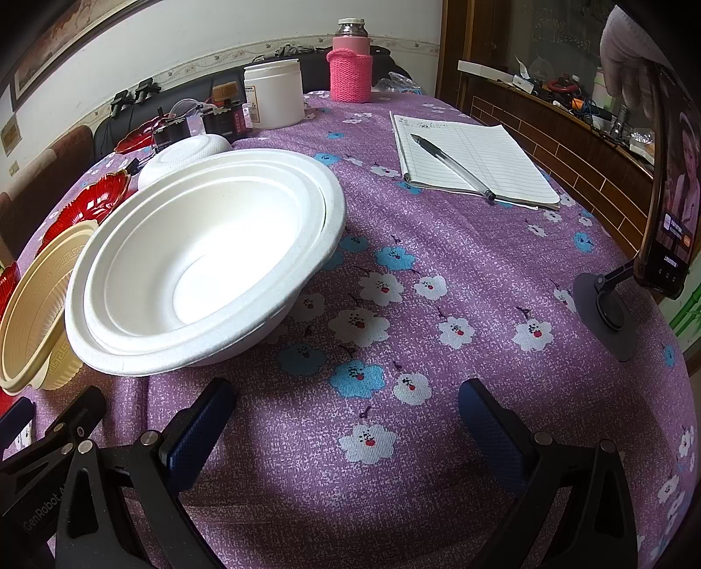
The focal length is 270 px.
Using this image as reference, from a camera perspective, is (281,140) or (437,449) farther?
(281,140)

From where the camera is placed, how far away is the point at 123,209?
12.0cm

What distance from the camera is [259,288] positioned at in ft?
0.261

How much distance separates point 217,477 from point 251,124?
435 mm

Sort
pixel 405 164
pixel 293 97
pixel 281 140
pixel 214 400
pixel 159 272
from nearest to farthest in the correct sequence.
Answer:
pixel 214 400
pixel 159 272
pixel 405 164
pixel 281 140
pixel 293 97

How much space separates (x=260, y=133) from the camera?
0.307 metres

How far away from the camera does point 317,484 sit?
8.8 cm

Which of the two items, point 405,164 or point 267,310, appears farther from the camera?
point 405,164

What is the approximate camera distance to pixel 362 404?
0.362 feet

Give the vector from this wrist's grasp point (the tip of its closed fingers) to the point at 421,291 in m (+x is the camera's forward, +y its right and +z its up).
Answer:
(0.016, 0.041, 0.042)

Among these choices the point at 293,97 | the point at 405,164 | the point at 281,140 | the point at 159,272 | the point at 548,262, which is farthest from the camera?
the point at 293,97

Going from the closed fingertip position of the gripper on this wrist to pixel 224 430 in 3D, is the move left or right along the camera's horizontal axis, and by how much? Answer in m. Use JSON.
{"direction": "left", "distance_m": 0.055}

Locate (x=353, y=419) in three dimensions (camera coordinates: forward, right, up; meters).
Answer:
(0.106, 0.003, -0.050)

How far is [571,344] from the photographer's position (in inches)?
4.62

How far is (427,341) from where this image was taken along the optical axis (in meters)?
0.128

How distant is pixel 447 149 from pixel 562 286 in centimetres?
19.7

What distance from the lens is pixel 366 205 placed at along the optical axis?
18.8 centimetres

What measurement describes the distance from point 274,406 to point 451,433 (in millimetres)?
78

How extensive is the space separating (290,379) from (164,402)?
69mm

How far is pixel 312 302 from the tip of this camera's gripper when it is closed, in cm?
4.3

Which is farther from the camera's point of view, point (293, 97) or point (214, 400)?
point (293, 97)

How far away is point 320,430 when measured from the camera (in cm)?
10.3

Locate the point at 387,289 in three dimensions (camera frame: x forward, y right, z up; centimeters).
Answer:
(14.6, 2.3, 0.7)

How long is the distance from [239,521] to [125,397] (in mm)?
89

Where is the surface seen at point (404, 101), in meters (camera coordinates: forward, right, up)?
(0.432, 0.121, 0.415)

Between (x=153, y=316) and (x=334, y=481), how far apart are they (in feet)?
0.404

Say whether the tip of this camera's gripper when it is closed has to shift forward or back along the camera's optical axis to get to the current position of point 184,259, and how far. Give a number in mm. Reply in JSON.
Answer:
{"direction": "forward", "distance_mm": 21}
